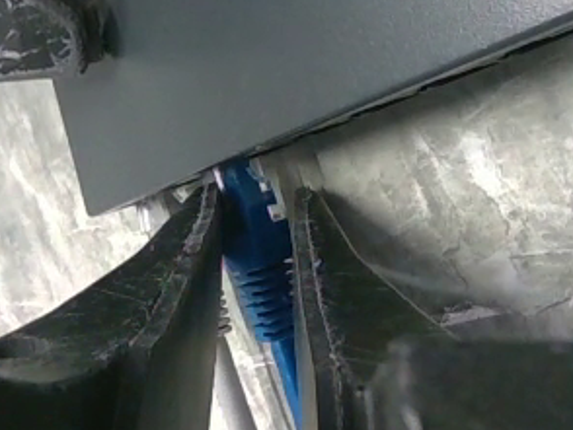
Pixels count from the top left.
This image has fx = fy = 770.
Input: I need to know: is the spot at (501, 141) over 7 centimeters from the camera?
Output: Yes.
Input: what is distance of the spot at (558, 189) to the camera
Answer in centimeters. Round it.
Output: ~11 centimeters.
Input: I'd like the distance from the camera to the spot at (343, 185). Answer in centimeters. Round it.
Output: ~14 centimeters.
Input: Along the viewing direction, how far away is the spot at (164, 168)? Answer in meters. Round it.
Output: ~0.14 meters.
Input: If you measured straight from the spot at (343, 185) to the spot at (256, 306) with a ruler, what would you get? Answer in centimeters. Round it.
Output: ~3 centimeters.
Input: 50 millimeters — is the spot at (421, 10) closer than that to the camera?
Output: No.
